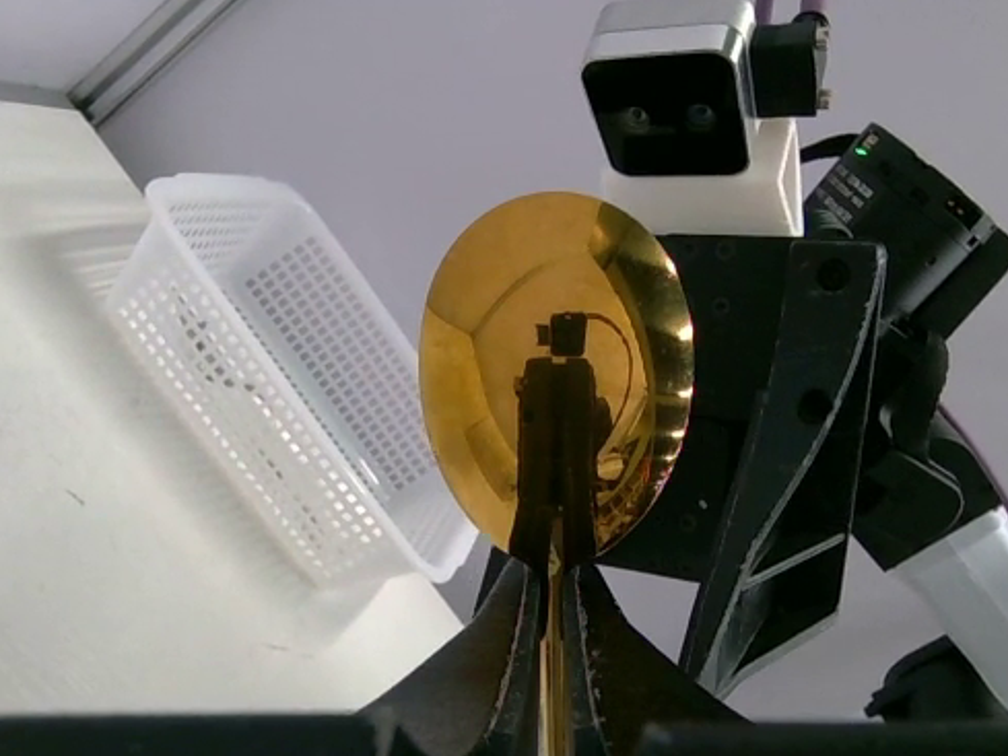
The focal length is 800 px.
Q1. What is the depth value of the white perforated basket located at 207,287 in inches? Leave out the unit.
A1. 22.0

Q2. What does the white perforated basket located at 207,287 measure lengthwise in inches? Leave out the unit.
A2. 13.9

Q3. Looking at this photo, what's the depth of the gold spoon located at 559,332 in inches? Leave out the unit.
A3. 4.4

